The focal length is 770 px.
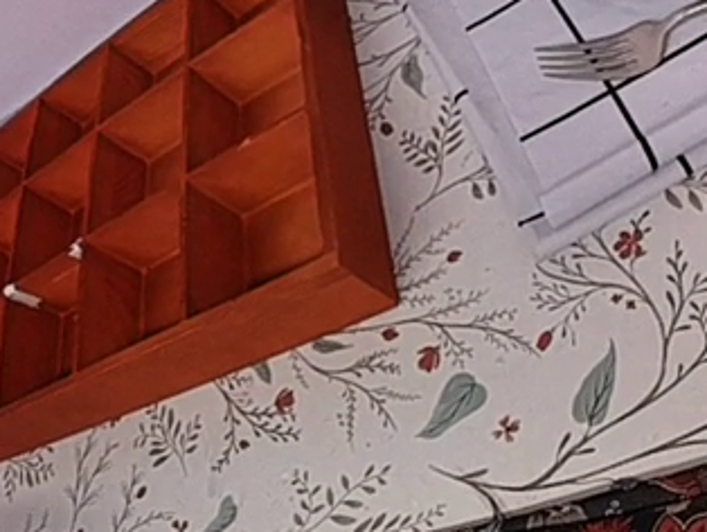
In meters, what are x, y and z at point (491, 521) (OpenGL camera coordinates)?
(0.053, -0.097, -0.279)

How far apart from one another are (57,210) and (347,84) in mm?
250

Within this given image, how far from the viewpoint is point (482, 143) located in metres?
0.35

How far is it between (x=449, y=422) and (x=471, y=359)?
0.090 feet

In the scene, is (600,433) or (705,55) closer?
(600,433)

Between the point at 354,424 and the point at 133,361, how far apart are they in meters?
0.11

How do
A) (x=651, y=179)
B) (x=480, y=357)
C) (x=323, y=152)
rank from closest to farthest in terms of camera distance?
(x=651, y=179) < (x=480, y=357) < (x=323, y=152)

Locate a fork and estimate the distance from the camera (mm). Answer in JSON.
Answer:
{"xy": [638, 46], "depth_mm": 319}

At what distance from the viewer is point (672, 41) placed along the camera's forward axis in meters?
0.31

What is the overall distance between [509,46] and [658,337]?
16.6 centimetres

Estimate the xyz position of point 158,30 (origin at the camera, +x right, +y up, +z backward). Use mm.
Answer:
(-135, 164, -508)

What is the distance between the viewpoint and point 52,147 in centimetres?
54.0

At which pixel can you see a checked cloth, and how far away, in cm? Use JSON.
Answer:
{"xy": [685, 68], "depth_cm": 30.3}

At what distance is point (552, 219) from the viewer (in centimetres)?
29.3

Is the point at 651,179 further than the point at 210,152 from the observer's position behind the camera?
No

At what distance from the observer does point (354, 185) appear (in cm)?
35.3

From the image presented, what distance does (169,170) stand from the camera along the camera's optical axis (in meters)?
0.48

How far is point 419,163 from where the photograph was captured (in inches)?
14.63

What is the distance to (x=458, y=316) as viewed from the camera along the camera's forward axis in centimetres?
32.4
